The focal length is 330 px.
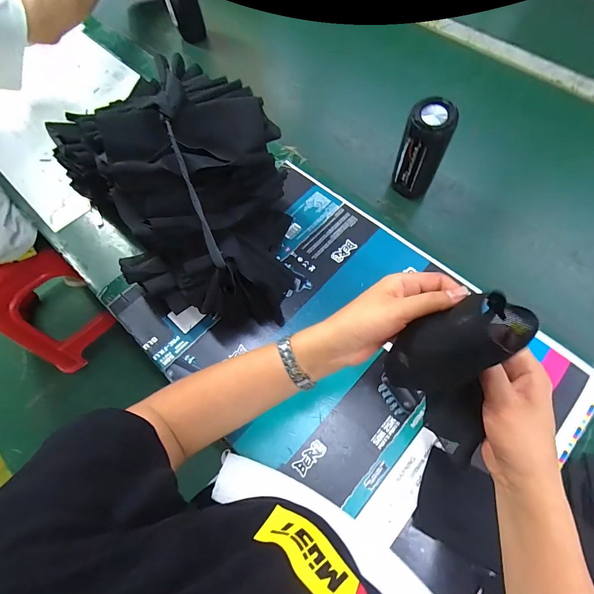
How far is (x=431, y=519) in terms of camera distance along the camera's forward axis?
360 mm

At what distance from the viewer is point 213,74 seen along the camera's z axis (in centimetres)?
78.4

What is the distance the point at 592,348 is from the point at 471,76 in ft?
1.64

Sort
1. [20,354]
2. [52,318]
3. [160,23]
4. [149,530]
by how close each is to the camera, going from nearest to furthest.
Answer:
[149,530] < [160,23] < [20,354] < [52,318]

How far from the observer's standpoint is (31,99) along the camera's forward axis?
1.966 ft

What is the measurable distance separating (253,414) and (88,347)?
101.8 cm

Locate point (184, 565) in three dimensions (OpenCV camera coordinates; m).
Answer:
(-0.059, 0.141, 0.175)

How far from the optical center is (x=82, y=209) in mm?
539

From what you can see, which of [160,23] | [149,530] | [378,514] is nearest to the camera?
[149,530]

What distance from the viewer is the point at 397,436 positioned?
39.6 cm

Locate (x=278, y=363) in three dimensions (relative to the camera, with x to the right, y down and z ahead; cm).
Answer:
(-1.8, 6.4, 32.4)

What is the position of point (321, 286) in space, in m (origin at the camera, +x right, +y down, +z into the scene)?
(0.036, -0.016, 0.486)

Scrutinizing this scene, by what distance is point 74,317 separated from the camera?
1.29 meters

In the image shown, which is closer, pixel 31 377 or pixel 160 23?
pixel 160 23

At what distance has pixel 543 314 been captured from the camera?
46.9 cm

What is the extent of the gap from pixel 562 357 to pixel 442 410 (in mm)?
229

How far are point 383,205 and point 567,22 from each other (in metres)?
0.77

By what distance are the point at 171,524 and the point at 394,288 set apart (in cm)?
24.6

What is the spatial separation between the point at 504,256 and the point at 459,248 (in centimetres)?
6.7

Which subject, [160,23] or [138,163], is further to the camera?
[160,23]

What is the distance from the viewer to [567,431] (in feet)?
1.29

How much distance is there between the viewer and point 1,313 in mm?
826

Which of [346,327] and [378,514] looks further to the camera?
[378,514]
